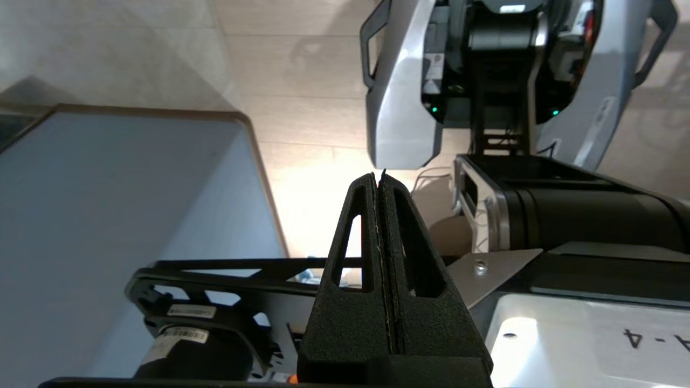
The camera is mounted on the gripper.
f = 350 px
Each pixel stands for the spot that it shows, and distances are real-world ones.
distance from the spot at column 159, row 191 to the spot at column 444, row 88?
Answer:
85.2 cm
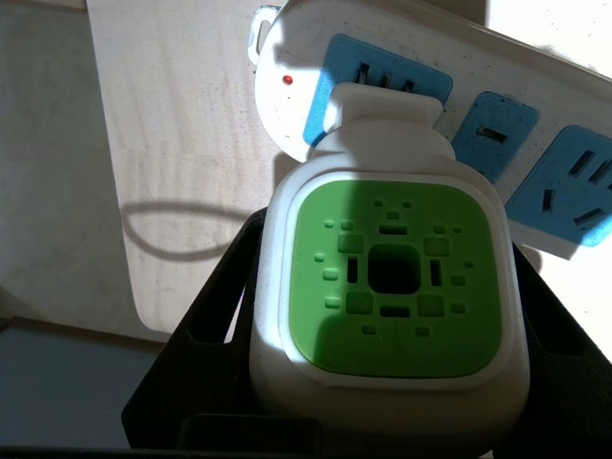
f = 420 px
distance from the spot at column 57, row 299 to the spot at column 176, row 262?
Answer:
140.4 cm
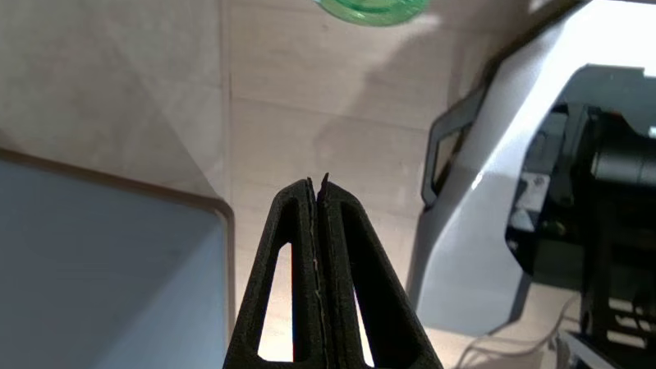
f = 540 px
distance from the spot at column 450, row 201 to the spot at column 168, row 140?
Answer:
73.9 cm
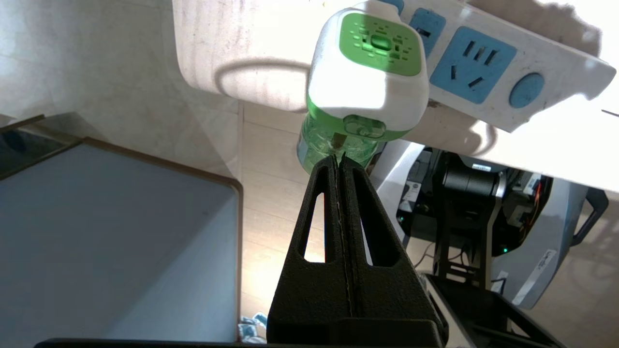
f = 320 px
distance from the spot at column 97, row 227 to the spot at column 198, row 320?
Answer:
53.7 cm
